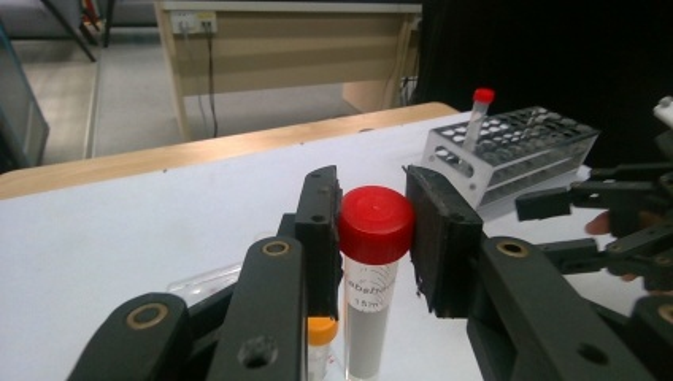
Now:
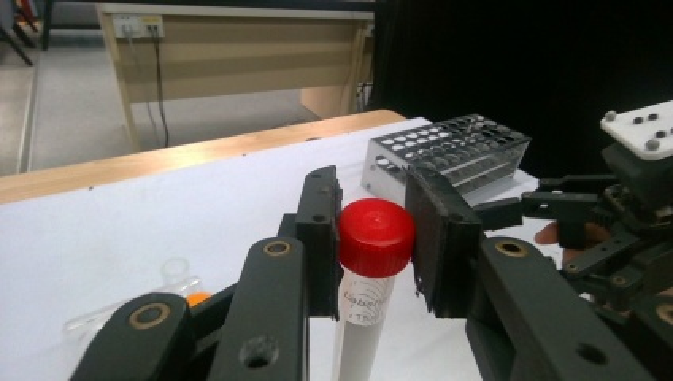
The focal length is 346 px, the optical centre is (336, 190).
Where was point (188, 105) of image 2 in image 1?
[234, 99]
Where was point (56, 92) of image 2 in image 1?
[116, 86]
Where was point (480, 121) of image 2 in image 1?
[542, 113]
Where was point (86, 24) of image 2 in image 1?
[143, 23]
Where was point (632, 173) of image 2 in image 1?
moved
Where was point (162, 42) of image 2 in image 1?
[215, 37]
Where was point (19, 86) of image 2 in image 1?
[84, 81]
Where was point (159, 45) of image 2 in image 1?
[212, 40]
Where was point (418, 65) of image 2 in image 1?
[466, 59]
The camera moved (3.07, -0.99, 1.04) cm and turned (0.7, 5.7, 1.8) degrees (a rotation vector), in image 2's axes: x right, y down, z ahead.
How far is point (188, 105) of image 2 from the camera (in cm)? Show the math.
Same point in image 1: (234, 99)
Lens distortion: small
Corrected for the turn = (234, 99) rotated by (-0.7, -5.7, -1.8) degrees = (193, 104)
Disparity in x = 193 − 188 = 5 px, too small to triangulate
Estimated depth ≈ 230.7 cm
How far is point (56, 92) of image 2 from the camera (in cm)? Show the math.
Same point in image 1: (116, 86)
Lens distortion: small
Corrected for the turn = (116, 86) rotated by (-0.7, -5.7, -1.8) degrees = (62, 91)
Disparity in x = 62 − 56 = 6 px, too small to triangulate
Estimated depth ≈ 225.2 cm
